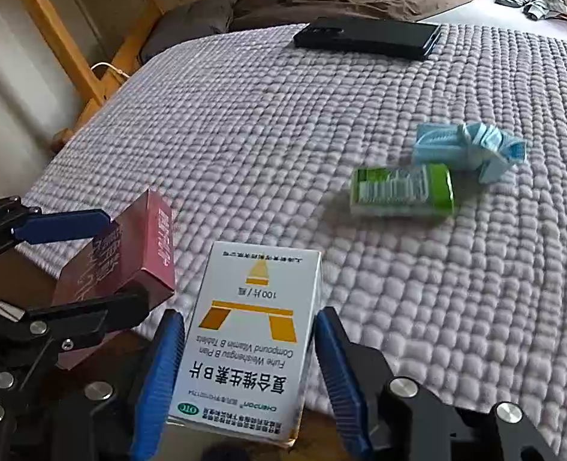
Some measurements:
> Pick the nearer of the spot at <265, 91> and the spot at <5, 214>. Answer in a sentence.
The spot at <5, 214> sits closer.
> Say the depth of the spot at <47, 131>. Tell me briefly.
136.9 centimeters or so.
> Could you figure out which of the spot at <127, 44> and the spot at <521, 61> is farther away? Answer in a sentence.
It would be the spot at <127, 44>.
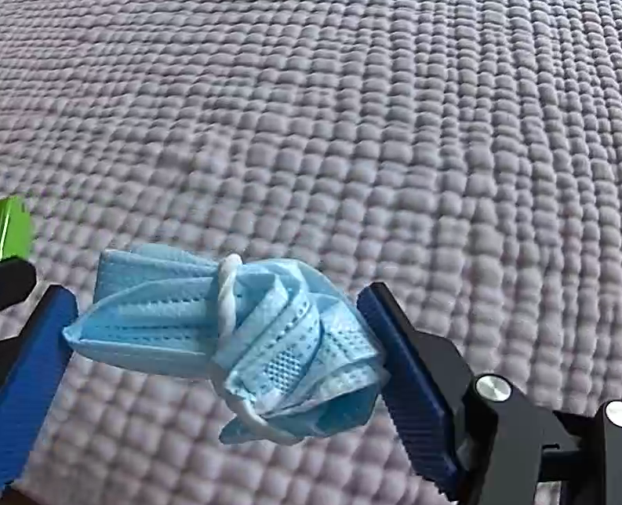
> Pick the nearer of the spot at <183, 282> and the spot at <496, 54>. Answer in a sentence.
The spot at <183, 282> sits closer.
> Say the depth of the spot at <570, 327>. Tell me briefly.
15.8 centimeters or so.
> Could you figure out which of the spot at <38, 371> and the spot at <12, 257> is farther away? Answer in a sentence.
It would be the spot at <12, 257>.
